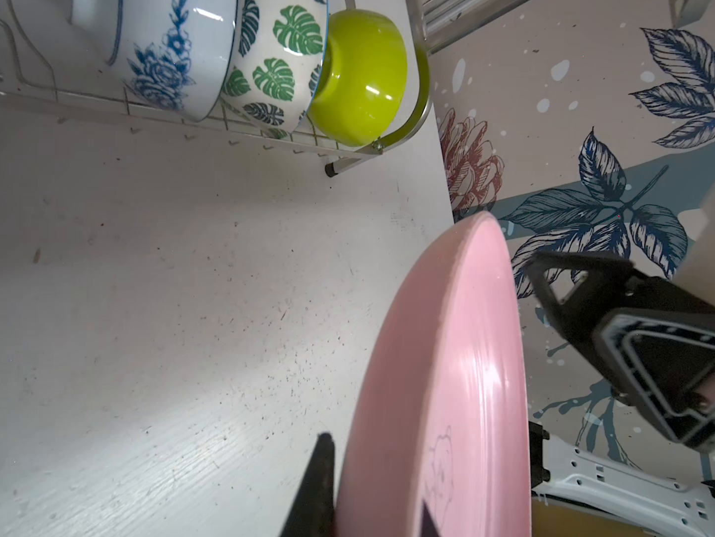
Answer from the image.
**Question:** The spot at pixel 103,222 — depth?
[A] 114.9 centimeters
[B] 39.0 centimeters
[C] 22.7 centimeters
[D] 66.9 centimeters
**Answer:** [C]

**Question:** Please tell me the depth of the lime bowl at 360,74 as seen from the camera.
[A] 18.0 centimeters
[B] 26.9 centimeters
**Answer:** [B]

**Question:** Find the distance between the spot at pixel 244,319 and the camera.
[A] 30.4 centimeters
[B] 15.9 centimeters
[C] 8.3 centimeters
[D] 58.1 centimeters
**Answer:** [A]

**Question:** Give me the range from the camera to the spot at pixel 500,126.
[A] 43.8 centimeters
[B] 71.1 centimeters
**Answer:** [B]

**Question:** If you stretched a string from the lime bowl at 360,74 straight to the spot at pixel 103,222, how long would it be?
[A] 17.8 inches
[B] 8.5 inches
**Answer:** [B]

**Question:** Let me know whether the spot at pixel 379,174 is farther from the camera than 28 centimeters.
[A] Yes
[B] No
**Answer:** [A]

